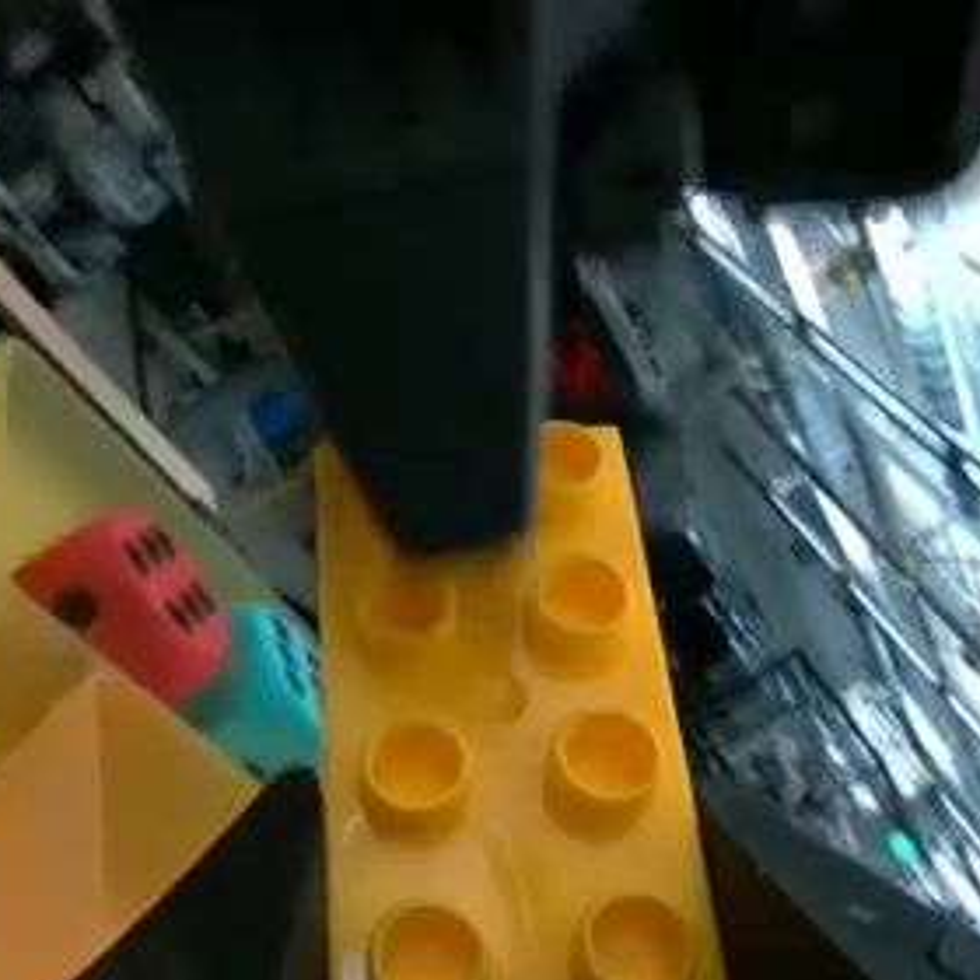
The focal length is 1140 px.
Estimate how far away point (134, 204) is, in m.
2.07
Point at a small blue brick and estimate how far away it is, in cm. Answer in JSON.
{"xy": [253, 712], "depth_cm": 50.8}
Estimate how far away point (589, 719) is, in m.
0.10
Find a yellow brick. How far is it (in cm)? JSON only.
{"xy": [526, 974], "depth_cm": 9.1}
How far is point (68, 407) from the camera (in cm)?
53.5
